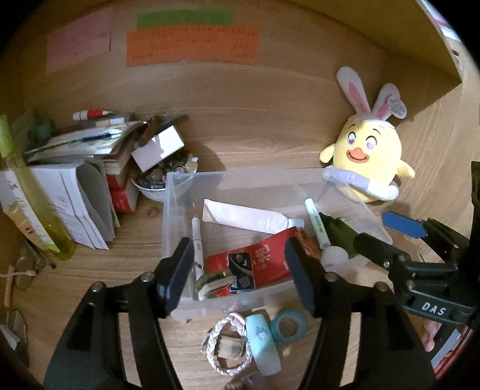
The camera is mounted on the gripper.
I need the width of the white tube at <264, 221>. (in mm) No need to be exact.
Maybe 30 mm.

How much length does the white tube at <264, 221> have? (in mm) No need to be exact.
Maybe 127 mm.

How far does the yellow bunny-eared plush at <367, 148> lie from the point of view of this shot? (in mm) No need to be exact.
About 267 mm from the camera.

